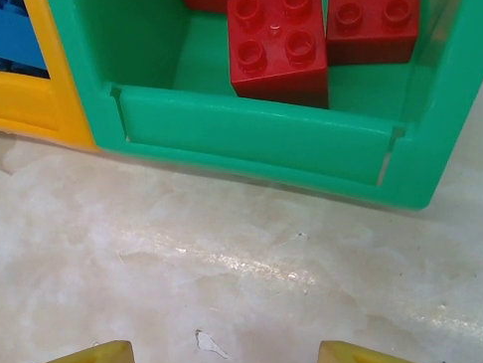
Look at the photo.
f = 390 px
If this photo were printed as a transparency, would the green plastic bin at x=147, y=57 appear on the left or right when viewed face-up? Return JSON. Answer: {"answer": "left"}
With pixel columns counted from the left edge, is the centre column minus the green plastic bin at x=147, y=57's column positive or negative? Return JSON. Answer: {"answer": "positive"}
